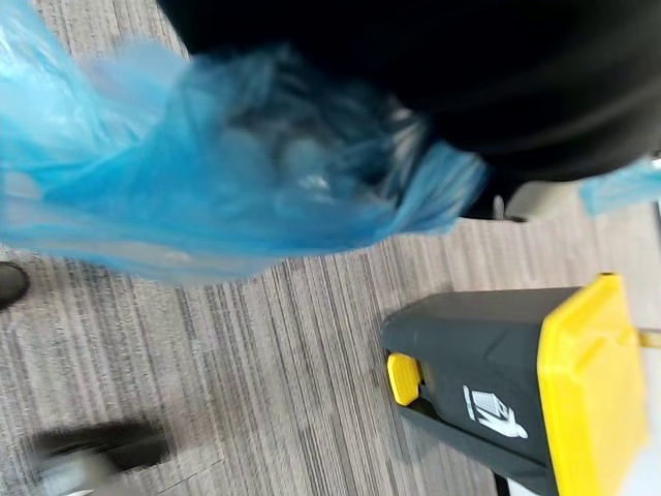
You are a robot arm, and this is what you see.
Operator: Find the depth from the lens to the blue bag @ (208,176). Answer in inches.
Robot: ~3.7 inches.
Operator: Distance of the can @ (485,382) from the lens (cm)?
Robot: ~53.6 centimetres.
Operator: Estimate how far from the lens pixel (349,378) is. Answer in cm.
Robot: ~75.7 centimetres.
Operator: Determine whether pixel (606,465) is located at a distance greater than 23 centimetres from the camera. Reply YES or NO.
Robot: YES.
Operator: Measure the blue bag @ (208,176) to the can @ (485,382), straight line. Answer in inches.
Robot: ~22.8 inches.
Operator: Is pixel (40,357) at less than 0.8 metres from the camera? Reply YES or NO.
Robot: YES.
